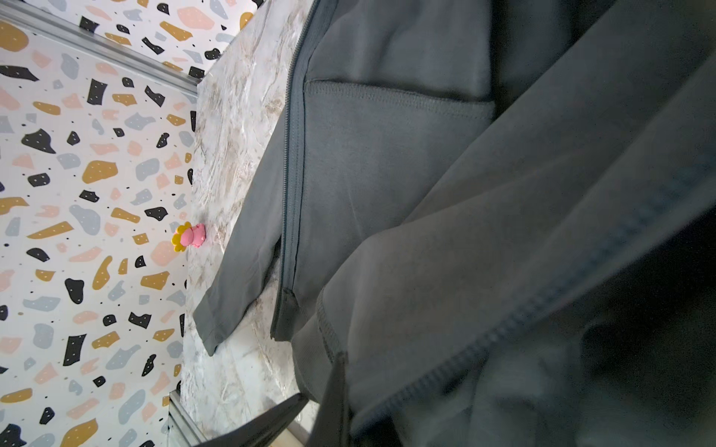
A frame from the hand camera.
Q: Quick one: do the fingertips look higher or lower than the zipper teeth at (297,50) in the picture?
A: lower
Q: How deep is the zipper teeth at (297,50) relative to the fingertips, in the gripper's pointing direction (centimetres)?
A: 15.8 centimetres
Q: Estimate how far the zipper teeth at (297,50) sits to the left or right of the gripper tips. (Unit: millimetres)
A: left: 38 millimetres
